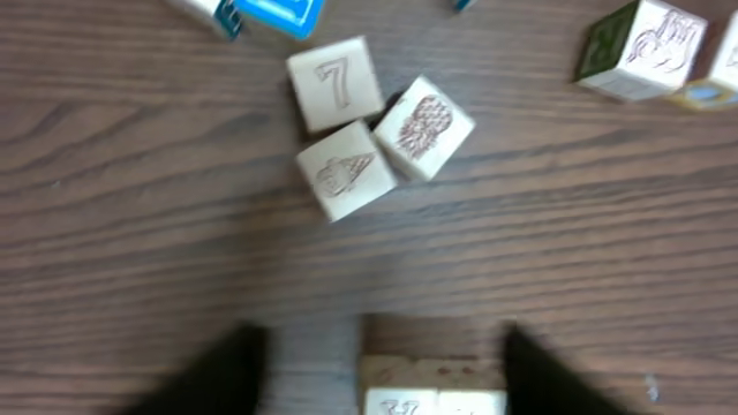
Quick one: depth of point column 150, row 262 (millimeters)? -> Close to 173 mm.
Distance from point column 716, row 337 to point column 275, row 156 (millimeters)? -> Around 254 mm, point to point.
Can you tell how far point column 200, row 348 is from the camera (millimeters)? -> Its depth is about 179 mm.
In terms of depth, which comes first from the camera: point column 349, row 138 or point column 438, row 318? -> The nearer one is point column 349, row 138.
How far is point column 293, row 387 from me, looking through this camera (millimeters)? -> Roughly 184 mm.
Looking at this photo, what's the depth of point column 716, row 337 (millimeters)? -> 203 mm from the camera.
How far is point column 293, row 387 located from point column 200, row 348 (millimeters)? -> Roughly 49 mm in a straight line.
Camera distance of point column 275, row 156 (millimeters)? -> 173 mm.
